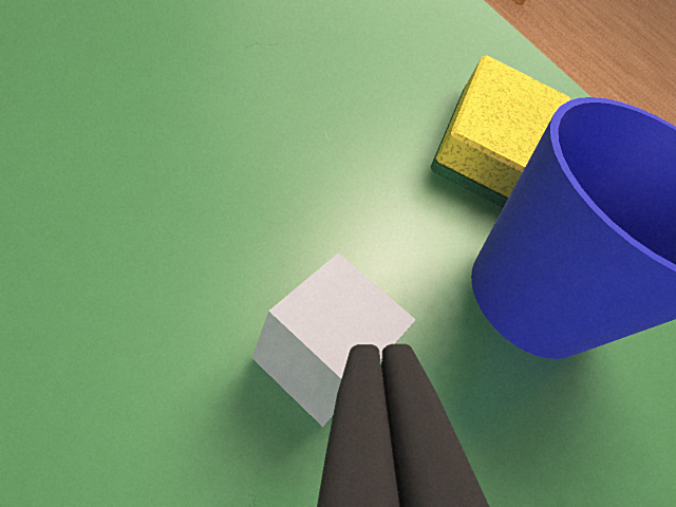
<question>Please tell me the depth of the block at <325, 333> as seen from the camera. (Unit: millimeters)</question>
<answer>Roughly 149 millimeters</answer>
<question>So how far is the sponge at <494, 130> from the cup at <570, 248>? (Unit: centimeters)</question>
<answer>Roughly 11.2 centimeters</answer>
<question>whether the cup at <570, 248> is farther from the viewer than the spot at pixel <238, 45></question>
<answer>No</answer>
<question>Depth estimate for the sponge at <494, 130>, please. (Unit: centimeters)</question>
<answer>Roughly 25.4 centimeters</answer>
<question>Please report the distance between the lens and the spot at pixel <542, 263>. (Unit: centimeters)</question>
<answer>Roughly 17.4 centimeters</answer>
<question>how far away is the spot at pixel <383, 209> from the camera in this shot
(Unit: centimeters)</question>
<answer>Roughly 23.6 centimeters</answer>
